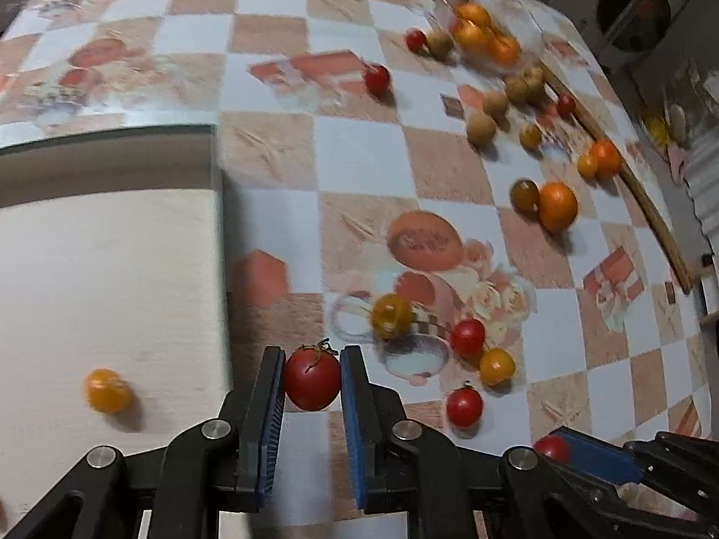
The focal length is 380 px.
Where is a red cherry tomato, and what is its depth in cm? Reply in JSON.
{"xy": [310, 381], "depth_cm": 11.3}
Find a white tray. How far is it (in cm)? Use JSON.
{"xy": [64, 271], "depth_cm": 18.0}
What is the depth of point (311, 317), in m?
0.200
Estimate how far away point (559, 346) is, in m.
0.220
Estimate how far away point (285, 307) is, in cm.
20.0
